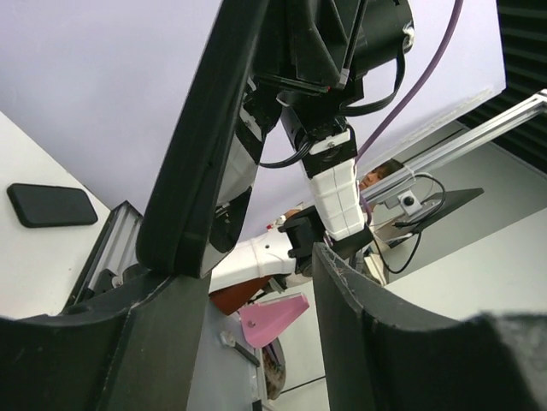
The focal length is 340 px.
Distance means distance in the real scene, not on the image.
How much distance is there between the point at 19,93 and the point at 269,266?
1.800 ft

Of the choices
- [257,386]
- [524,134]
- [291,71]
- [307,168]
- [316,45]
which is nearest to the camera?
[316,45]

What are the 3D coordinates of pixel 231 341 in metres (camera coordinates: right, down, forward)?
(-0.104, 0.337, 0.859)

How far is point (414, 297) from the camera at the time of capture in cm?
241.3

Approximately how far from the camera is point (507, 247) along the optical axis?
235.5 centimetres

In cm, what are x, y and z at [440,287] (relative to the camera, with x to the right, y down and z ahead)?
(120.4, 55.4, 237.8)

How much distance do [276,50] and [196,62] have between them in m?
0.514

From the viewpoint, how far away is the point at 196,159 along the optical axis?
86 millimetres

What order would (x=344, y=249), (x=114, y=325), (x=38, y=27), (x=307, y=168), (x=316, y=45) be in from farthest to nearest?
(x=38, y=27) > (x=344, y=249) > (x=307, y=168) > (x=316, y=45) > (x=114, y=325)

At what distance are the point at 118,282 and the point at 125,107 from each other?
0.331 meters

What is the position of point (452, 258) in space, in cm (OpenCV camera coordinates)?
(134.9, 36.4, 248.8)

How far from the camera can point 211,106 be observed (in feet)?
0.278

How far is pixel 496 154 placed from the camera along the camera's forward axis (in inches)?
121.53

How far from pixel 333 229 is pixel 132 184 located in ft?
1.598

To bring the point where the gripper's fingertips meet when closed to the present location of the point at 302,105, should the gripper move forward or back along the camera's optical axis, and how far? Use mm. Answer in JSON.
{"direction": "forward", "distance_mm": 147}

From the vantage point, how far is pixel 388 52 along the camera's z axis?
264mm

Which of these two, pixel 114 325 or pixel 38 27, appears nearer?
pixel 114 325

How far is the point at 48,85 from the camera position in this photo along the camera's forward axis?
1.973ft

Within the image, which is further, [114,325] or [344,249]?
[344,249]

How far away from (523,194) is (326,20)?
3203 mm

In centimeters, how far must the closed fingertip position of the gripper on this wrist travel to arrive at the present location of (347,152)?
22.1

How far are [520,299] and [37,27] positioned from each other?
2630 millimetres

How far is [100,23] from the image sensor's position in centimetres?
56.4

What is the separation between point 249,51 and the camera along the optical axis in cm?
8.5

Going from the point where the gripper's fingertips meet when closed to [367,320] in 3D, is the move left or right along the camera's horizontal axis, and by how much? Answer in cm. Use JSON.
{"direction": "right", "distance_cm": 2.5}

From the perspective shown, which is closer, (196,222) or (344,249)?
(196,222)

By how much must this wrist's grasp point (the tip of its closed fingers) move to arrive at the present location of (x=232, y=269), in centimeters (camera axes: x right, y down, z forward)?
(-5.2, 7.1, 34.6)
